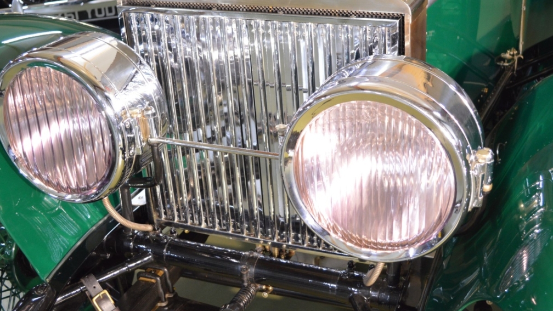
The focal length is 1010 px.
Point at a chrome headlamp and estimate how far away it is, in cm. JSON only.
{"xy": [385, 159], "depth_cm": 147.4}
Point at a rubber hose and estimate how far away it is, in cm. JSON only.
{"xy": [124, 220], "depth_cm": 175.5}
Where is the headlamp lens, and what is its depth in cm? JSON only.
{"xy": [373, 176], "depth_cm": 148.5}
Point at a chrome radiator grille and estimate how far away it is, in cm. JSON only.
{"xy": [242, 108], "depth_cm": 173.1}
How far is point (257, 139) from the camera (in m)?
1.741
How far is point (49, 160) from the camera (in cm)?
168.2
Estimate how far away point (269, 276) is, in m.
1.738
